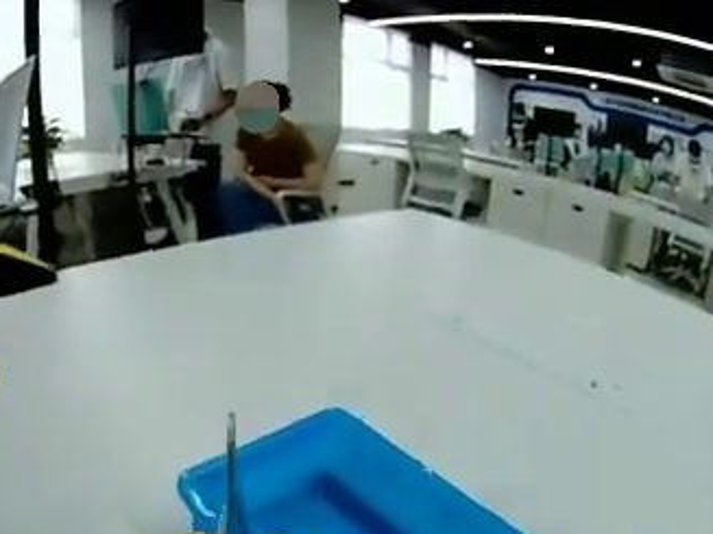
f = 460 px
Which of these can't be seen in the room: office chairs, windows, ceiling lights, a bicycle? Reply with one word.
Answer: Bicycle
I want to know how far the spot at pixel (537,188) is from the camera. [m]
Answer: 2.56 metres
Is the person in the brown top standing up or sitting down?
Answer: Sitting down
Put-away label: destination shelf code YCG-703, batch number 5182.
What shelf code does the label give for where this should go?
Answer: The label gives the shelf code YCG-703.
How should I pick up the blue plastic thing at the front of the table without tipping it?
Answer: Grip its rim and keep it level
